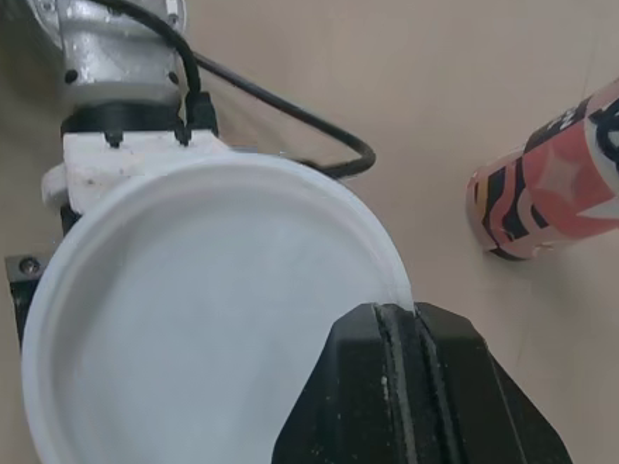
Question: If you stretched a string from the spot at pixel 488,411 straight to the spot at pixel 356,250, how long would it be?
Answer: about 0.049 m

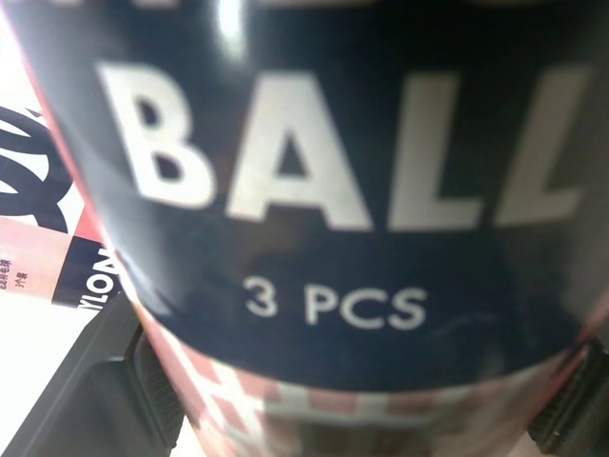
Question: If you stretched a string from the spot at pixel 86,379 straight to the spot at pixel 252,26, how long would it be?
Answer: about 0.056 m

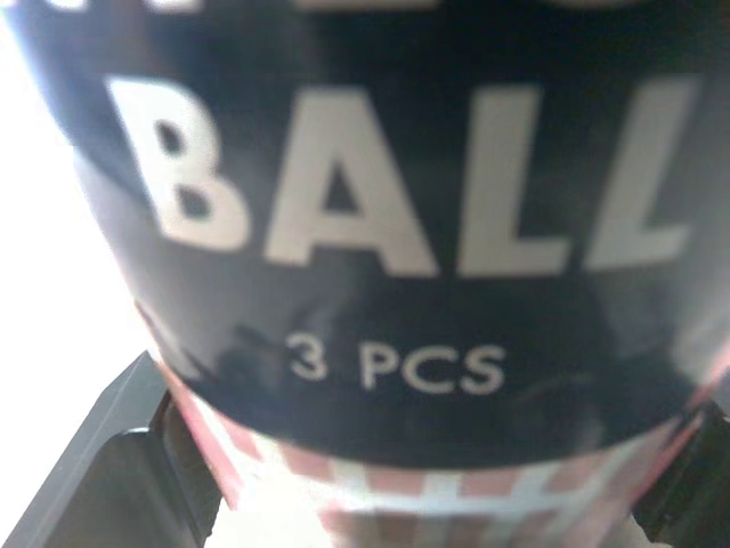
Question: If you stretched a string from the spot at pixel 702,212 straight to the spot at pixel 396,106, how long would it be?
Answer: about 0.034 m

